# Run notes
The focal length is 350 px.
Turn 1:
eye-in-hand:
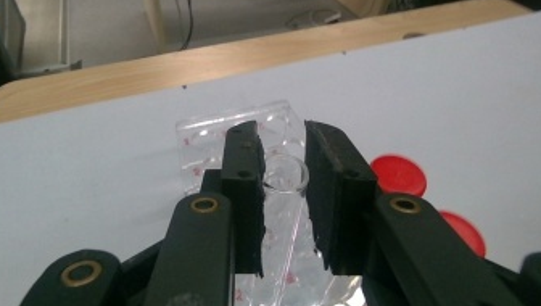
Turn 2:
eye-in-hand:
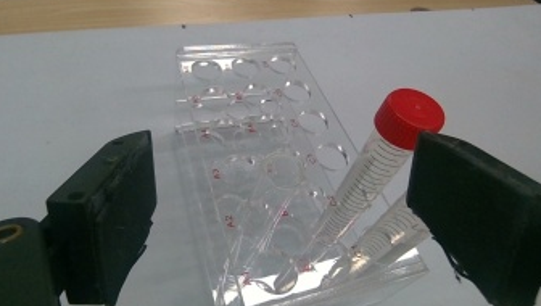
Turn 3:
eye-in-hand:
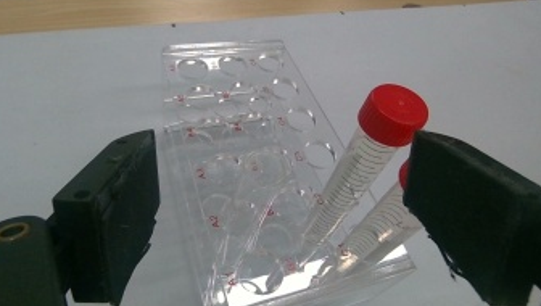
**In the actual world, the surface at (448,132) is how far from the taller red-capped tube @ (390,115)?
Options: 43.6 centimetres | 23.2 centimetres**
23.2 centimetres

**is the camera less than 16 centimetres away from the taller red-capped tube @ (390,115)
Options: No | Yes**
Yes

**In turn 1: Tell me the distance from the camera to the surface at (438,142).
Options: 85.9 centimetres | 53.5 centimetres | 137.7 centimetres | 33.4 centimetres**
33.4 centimetres

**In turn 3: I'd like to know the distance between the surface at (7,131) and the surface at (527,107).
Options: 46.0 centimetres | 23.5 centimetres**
46.0 centimetres

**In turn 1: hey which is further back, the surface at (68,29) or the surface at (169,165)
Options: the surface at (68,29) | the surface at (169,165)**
the surface at (68,29)

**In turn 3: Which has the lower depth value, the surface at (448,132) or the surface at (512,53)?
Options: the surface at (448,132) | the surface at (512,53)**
the surface at (448,132)

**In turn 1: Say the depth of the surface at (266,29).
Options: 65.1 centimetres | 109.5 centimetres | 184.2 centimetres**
184.2 centimetres

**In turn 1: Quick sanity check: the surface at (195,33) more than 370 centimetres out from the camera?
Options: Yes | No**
No

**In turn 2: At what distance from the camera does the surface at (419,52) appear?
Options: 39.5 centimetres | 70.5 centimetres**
39.5 centimetres

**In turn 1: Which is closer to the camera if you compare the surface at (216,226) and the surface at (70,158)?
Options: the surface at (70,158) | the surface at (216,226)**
the surface at (216,226)

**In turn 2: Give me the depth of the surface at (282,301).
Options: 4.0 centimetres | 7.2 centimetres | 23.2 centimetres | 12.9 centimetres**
12.9 centimetres

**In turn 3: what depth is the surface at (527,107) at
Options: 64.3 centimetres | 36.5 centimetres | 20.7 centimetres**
36.5 centimetres

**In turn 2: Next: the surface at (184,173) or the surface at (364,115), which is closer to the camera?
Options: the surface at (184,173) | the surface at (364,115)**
the surface at (184,173)

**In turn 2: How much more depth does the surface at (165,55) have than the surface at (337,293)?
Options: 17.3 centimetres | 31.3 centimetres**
17.3 centimetres

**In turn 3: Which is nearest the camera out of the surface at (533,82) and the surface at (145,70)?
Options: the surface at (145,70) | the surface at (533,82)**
the surface at (145,70)

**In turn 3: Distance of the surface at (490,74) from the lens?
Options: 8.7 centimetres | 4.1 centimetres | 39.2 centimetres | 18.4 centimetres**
39.2 centimetres

